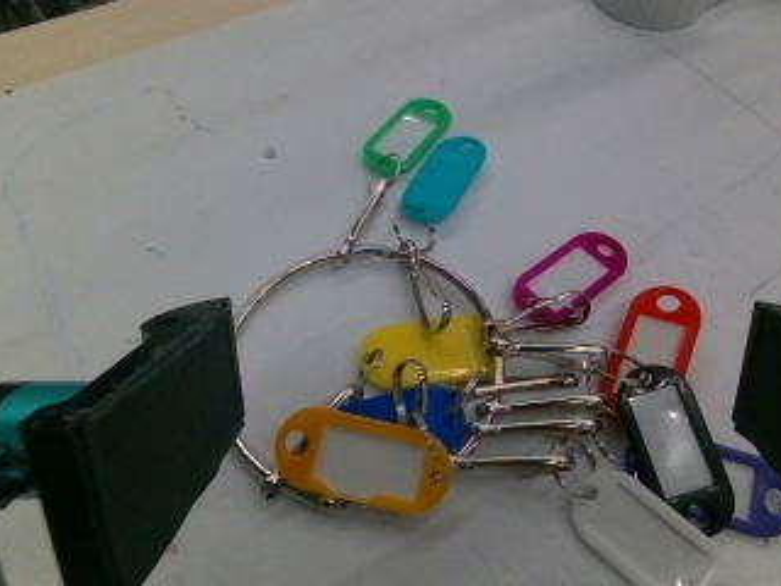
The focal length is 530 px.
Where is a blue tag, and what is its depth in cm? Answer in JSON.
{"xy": [433, 196], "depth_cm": 19.8}
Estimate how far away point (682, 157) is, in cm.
22.0
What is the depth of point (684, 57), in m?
0.254
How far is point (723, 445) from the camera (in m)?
0.160
